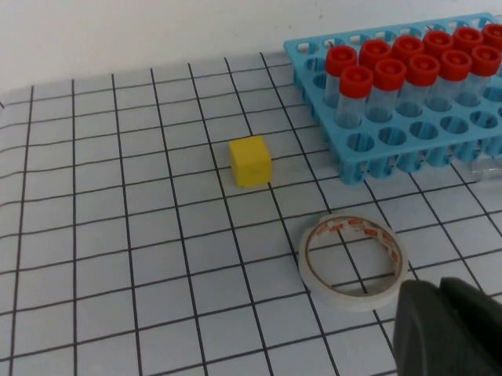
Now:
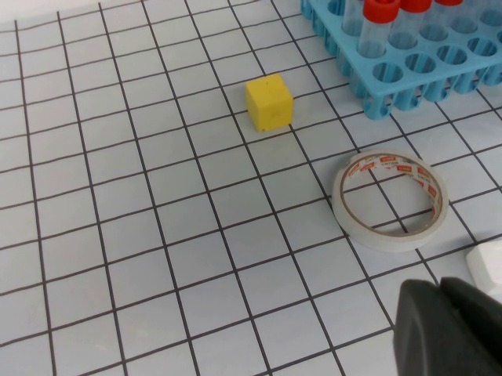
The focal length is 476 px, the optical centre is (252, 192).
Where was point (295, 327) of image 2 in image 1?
out of view
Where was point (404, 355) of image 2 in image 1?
on the gripper
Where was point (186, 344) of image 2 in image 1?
out of view
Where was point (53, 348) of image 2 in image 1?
out of view
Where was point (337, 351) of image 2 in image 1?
out of view
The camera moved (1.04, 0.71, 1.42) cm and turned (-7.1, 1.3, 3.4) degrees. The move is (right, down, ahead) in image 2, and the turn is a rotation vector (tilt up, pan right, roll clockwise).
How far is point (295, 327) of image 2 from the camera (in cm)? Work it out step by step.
Same point in image 1: out of view, so can't triangulate
Depth ≈ 35.8 cm
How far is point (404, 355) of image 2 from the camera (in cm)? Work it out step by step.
Same point in image 1: it moves with the camera, so can't triangulate
Depth ≈ 10.8 cm
